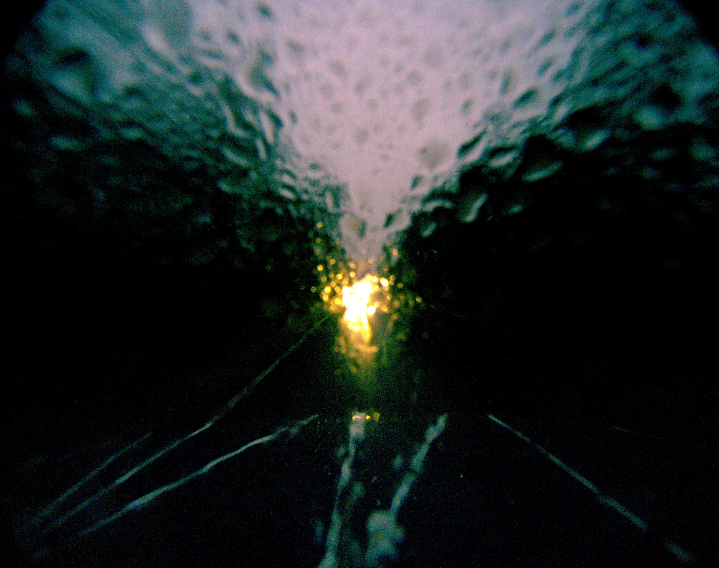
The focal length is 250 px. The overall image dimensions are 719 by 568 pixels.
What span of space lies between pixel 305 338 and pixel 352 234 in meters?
29.9

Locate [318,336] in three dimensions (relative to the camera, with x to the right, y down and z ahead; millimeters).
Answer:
(-1450, 1680, 8553)

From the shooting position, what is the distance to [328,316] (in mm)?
13960

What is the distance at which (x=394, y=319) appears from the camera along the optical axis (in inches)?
470

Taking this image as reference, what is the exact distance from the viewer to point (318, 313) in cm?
1641

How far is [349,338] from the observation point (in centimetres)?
813

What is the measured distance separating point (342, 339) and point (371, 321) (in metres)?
3.86

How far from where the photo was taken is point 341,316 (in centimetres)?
1367

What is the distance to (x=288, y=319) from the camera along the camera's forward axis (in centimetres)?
947

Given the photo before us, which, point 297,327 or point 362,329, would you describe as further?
point 297,327

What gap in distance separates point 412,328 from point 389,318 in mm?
2872

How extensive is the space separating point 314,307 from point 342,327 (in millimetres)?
1434

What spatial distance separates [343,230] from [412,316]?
2691 centimetres

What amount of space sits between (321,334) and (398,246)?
59917 mm

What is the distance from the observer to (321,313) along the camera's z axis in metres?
15.8

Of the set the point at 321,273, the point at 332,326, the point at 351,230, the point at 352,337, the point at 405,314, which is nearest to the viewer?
the point at 352,337

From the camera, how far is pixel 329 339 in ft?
26.1

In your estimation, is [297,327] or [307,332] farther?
[297,327]

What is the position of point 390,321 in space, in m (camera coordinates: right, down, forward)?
(1.32, 1.54, 11.37)

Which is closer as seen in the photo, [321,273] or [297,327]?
[297,327]

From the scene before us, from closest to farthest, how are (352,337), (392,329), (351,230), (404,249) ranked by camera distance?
(352,337)
(392,329)
(351,230)
(404,249)

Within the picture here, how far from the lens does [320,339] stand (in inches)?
317

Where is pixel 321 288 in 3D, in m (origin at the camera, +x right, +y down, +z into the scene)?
(-8.76, 0.30, 55.95)
